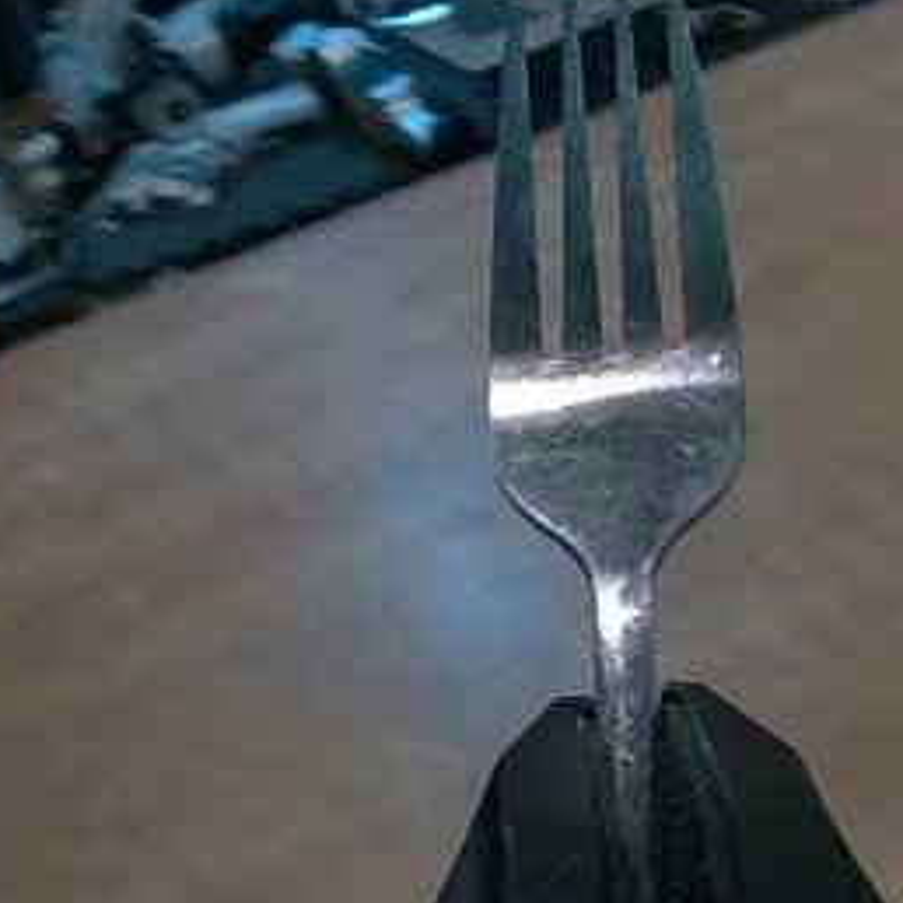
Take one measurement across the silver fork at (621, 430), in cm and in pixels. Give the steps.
Real span ≈ 2.2 cm
Opposite edges: (496, 440), (744, 422)
Apparent span = √((744 - 496)² + (440 - 422)²) = 249 px
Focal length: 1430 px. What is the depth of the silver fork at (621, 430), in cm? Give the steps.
Depth = focal length · real span / apparent span = 1430 · 2.2 / 249 = 12.6 cm
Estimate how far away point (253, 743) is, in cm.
26.4
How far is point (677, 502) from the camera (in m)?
0.12
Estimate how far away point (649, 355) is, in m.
0.14
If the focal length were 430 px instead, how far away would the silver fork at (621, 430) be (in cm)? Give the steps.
Depth = focal length · real span / apparent span = 430 · 2.2 / 249 = 3.8 cm
